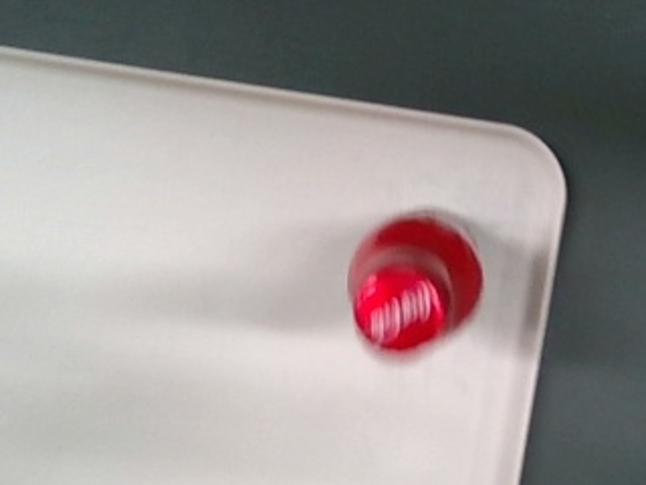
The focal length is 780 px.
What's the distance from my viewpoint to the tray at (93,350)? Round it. The depth is 43 centimeters.
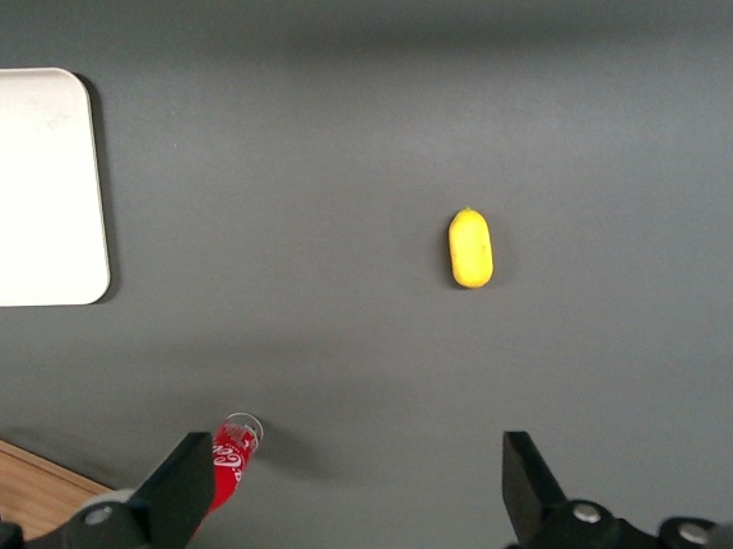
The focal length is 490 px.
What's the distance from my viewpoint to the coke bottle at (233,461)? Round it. The depth is 53 centimeters.
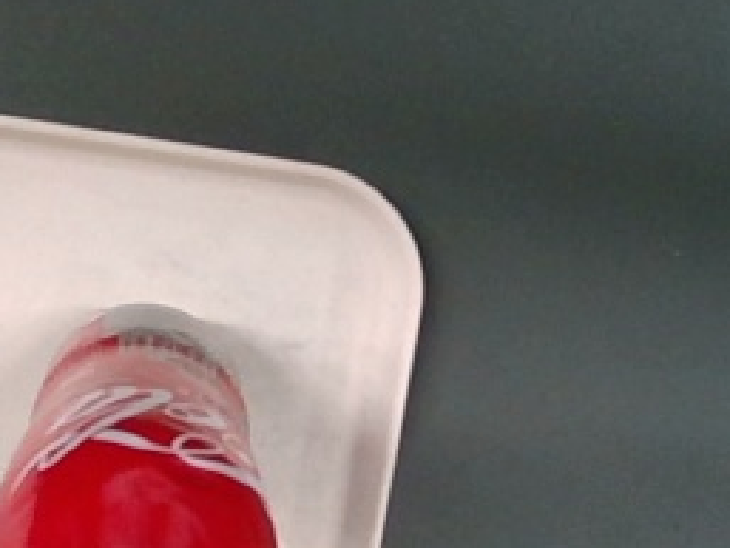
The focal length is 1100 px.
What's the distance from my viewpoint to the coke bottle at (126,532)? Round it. The depth is 14 centimeters.
